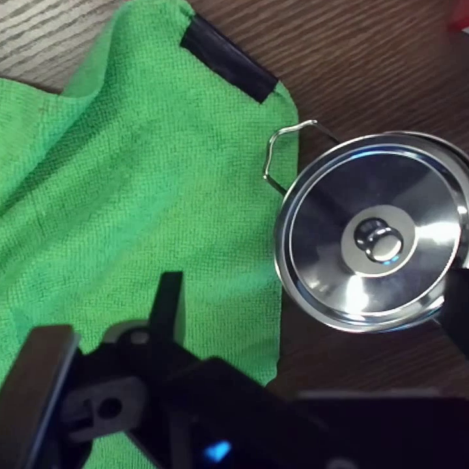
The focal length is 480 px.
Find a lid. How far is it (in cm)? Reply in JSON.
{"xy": [387, 222], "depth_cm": 22.9}
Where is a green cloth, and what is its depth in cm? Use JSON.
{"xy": [16, 200], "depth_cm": 25.0}
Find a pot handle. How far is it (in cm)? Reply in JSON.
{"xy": [311, 122], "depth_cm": 24.2}
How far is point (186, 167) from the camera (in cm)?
24.0
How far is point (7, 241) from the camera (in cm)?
25.1
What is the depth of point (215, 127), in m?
0.24
